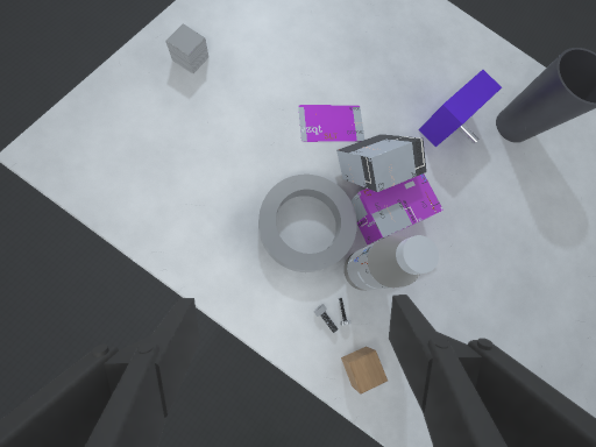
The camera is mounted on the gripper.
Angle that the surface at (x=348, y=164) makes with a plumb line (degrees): 0
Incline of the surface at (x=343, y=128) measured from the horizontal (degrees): 0
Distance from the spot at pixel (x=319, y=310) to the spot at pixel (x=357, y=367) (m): 0.069
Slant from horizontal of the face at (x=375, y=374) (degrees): 0
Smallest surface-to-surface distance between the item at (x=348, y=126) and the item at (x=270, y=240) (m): 0.055
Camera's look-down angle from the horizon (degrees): 74
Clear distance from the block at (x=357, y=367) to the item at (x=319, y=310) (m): 0.028
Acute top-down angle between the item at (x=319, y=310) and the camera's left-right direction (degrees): 53
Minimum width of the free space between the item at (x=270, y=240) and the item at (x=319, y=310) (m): 0.037
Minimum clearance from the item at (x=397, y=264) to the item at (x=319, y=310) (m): 0.040
